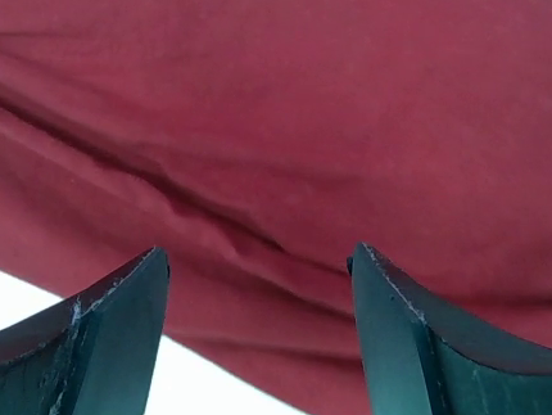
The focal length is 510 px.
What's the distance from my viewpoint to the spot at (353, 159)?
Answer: 0.198 m
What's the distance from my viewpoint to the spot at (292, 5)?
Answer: 0.201 m
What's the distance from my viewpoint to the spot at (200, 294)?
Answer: 0.229 m
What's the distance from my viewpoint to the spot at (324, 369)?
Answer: 0.230 m
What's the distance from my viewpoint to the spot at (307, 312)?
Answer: 0.222 m
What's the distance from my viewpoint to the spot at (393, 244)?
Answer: 0.204 m
